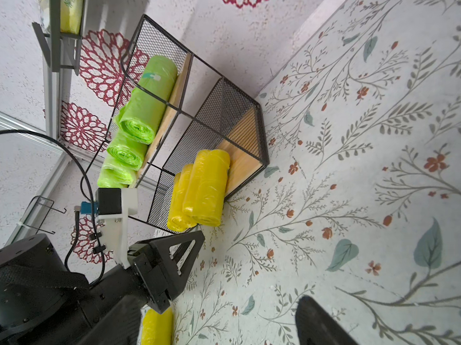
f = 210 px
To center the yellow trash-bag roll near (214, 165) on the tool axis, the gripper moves 0.3 inches left and 2.1 inches down.
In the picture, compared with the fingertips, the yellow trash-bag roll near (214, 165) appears higher.
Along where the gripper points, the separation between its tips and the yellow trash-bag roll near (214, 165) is 12.1 inches.
